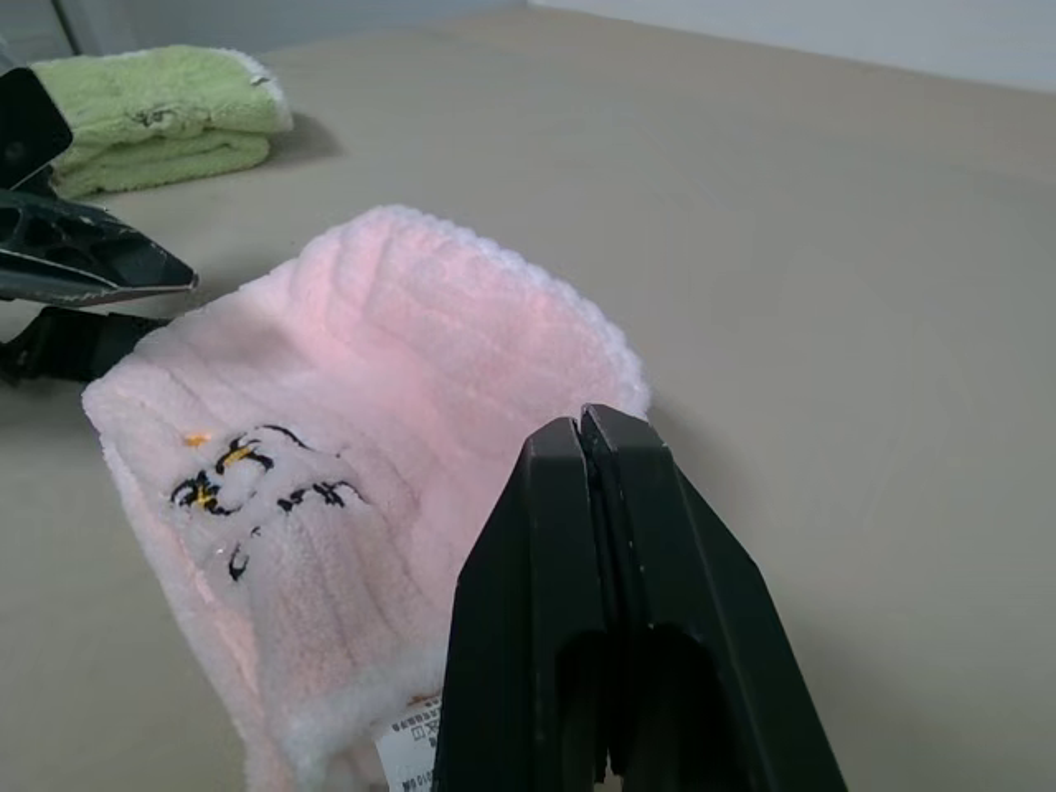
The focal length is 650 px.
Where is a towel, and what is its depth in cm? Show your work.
Pixel: (314, 438)
Edges: (190, 642), (483, 239)
Size in pixels = √((483 - 190)² + (642 - 239)²) = 498 px
Real size ≈ 12.5 cm
Depth = focal length · real size / size in pixels = 650 · 12.5 / 498 = 16.3 cm
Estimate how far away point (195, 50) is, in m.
0.427
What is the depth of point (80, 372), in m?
0.236
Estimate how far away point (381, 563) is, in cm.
13.0
